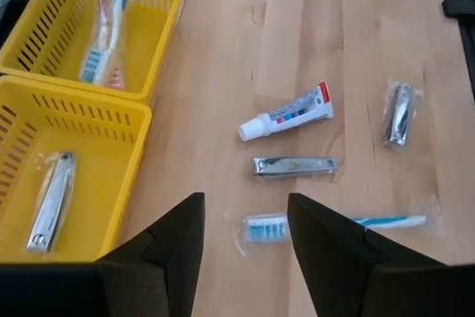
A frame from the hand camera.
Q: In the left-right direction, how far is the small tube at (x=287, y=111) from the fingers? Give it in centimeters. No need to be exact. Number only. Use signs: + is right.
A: 5
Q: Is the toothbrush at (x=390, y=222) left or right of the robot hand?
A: right
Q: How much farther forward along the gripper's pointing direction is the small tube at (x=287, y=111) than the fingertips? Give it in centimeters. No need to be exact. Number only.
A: 16
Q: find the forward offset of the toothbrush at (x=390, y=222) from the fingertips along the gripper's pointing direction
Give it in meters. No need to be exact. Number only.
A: 0.12
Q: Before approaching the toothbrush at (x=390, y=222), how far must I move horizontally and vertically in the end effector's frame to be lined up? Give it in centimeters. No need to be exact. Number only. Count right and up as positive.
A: (13, -8)
